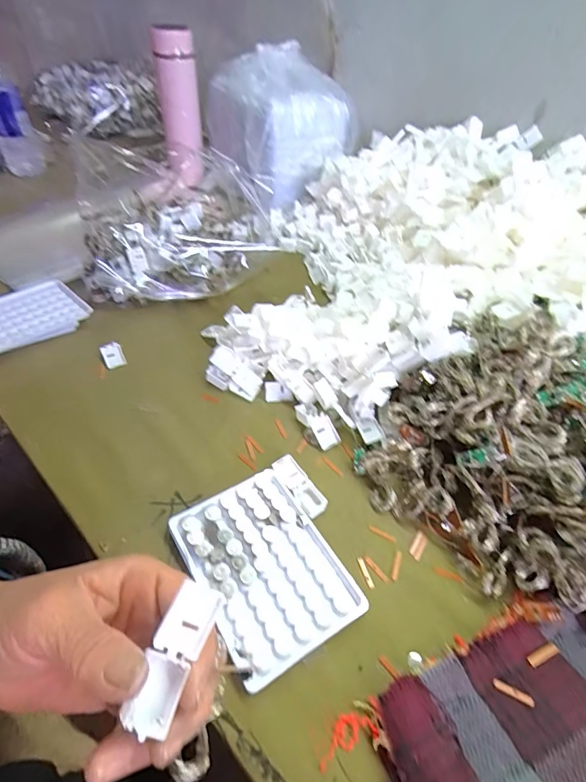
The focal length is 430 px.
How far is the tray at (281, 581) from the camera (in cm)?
31.2
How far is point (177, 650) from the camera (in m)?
0.167
